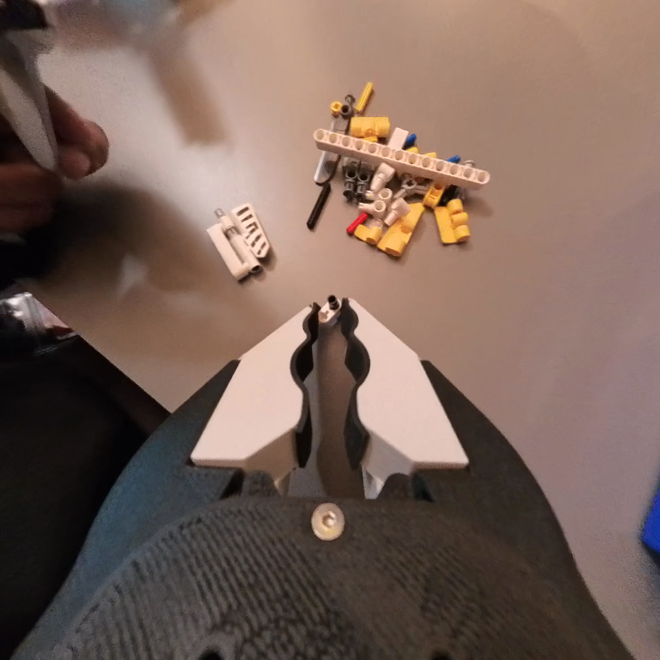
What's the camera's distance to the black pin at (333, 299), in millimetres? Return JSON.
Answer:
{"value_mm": 158}
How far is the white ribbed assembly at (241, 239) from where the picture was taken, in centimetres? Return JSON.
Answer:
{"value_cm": 16.8}
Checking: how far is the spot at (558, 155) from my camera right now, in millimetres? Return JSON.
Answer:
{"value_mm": 171}
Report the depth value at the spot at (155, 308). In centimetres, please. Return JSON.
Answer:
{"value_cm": 17.0}
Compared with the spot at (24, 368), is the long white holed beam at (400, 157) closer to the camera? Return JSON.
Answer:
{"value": true}
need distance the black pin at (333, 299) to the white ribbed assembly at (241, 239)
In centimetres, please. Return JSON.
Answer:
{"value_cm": 6.8}
